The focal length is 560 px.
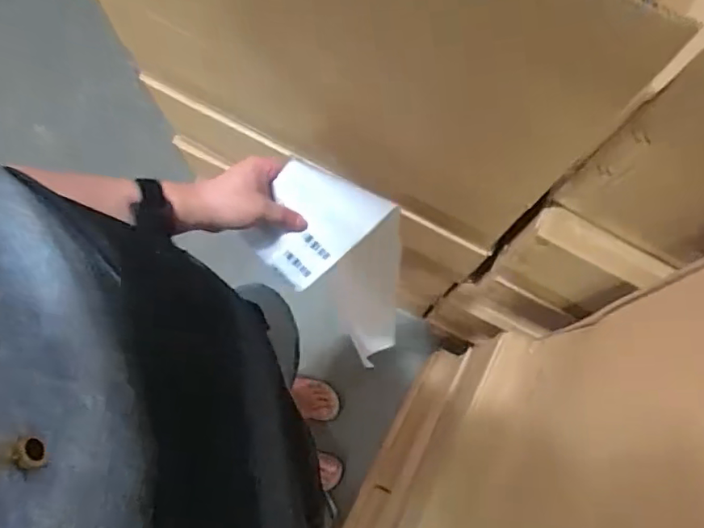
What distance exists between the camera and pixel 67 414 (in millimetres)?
203

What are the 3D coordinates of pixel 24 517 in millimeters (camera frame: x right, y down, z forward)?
(-103, 79, 176)

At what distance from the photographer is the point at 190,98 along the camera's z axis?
0.832m

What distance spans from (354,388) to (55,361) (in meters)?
1.287

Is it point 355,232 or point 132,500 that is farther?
point 355,232

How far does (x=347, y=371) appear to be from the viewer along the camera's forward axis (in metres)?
1.472

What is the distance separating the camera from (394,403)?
1.423 meters

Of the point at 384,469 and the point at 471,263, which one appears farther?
the point at 384,469

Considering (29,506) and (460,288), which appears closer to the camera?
(29,506)

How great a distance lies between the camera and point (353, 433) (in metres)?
1.405

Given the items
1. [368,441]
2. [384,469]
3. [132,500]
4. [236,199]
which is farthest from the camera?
[368,441]

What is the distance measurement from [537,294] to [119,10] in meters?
0.653

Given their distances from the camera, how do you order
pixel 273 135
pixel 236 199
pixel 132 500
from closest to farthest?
pixel 132 500 < pixel 236 199 < pixel 273 135

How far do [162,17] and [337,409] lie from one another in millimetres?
979

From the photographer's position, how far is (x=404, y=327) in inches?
56.04

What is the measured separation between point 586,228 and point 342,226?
0.854 ft

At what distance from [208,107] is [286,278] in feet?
1.184

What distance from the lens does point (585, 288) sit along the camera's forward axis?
0.693 meters

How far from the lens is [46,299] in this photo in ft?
0.738

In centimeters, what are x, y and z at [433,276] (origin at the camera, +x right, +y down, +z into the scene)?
(17.0, 2.6, 117.5)

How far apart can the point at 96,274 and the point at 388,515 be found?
96.4 centimetres

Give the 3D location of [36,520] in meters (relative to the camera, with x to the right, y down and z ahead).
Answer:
(-0.100, 0.081, 0.177)

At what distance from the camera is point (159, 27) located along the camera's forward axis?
2.163 ft
